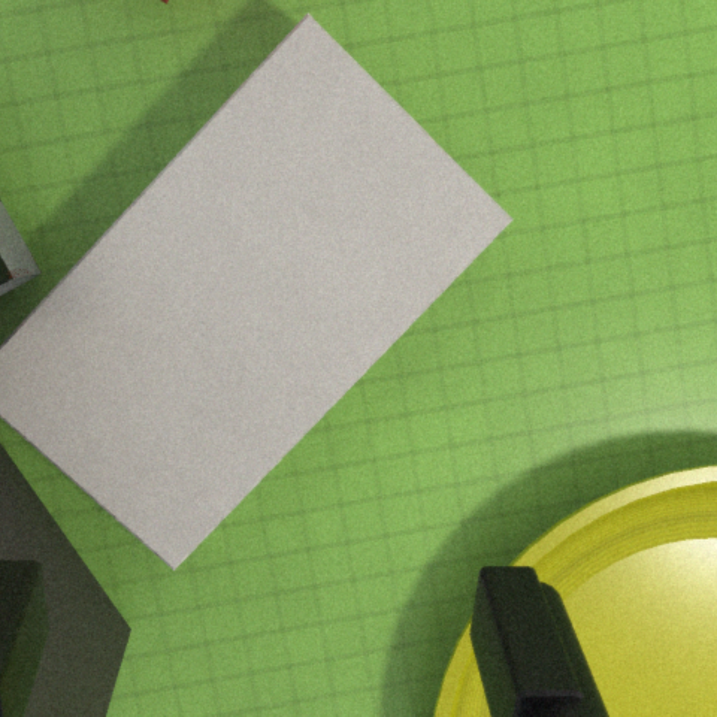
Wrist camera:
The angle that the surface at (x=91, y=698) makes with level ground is 90 degrees.
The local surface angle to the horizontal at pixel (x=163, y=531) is 0 degrees.
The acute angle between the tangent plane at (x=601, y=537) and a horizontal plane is 22 degrees.
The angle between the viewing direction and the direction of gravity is 10 degrees.
